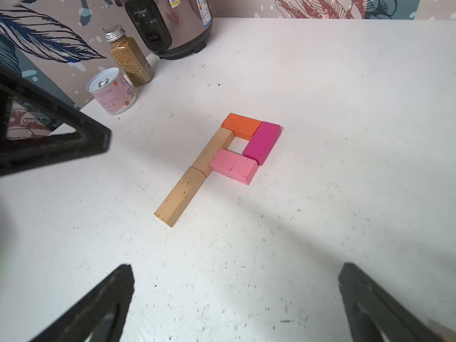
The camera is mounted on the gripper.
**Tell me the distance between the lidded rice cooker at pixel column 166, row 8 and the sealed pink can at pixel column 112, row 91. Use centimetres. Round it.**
~20 cm

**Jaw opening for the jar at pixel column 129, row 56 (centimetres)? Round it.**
My estimate is 6 cm.

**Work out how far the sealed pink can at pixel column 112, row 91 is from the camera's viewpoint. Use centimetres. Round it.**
43 cm.

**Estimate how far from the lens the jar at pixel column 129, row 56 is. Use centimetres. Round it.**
Around 46 cm.

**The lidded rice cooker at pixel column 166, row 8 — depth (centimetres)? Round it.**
Somewhere near 44 cm.

